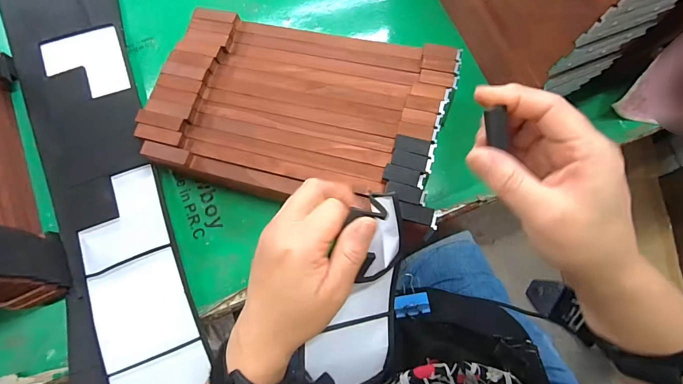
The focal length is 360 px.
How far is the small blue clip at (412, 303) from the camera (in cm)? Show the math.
Edges: (394, 308), (429, 302)
Real size ≈ 4.1 cm
Size in pixels = sqrt((429 - 394)^2 + (308 - 302)^2) = 36 px
Distance from the camera = focal length * real size / size in pixels = 360 * 4.1 / 36 = 41.0 cm
